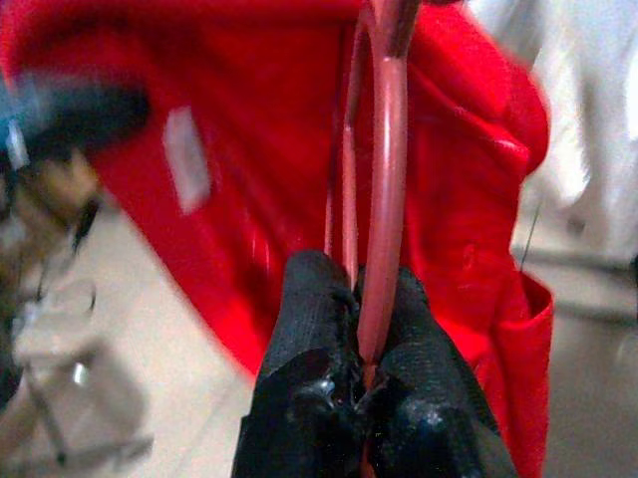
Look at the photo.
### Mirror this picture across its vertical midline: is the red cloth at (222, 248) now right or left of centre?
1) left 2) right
2

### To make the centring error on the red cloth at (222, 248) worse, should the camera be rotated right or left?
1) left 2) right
2

